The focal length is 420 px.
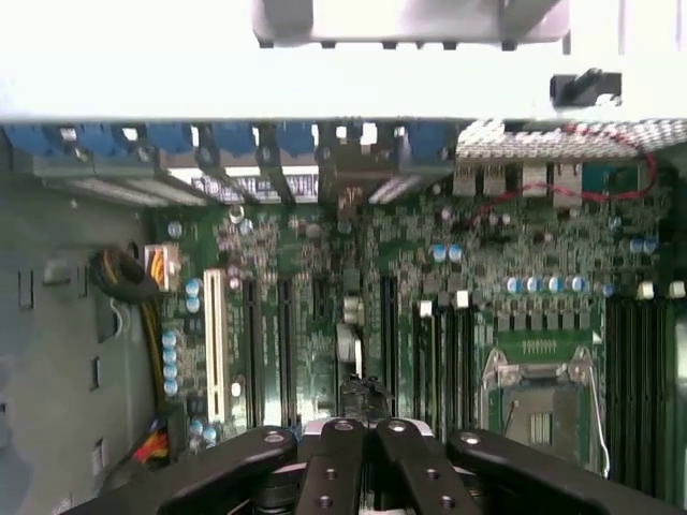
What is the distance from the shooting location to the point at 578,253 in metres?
0.26

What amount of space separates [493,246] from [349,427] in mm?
183

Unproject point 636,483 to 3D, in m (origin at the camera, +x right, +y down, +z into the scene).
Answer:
(0.187, 0.141, 0.267)

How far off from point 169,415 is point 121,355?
4.4cm

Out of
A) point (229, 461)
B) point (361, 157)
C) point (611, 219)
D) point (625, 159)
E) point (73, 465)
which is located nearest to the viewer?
point (229, 461)

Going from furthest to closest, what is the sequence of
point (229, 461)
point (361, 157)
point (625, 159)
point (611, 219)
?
point (611, 219) > point (625, 159) > point (361, 157) > point (229, 461)

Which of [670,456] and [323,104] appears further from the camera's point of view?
[670,456]

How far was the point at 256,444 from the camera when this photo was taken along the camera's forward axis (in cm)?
9.7

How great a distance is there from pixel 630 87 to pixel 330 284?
17.8 centimetres

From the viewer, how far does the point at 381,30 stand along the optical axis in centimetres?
26.8

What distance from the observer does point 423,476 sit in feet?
0.27

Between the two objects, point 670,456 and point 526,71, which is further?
point 670,456

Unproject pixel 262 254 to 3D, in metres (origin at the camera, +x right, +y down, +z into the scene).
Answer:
(-0.048, -0.005, 0.252)

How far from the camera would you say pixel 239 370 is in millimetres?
251

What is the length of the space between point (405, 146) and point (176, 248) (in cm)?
15.9

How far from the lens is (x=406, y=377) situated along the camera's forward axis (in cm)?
25.8

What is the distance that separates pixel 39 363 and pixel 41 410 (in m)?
0.02

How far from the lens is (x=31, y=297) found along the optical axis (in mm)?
150

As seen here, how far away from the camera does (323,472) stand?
3.30 inches

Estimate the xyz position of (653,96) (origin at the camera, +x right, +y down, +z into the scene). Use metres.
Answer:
(0.081, -0.043, 0.108)

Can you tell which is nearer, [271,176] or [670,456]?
[271,176]

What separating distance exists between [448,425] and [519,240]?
0.12m

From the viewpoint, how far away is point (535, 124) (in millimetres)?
119
